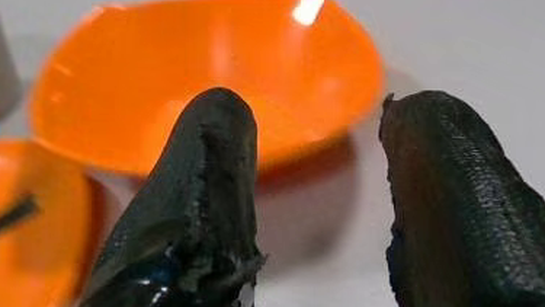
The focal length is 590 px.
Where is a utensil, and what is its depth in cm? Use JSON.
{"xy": [285, 47], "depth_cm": 38.6}
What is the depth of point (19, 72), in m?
0.443
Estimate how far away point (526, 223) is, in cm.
6.2
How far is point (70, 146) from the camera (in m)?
0.310
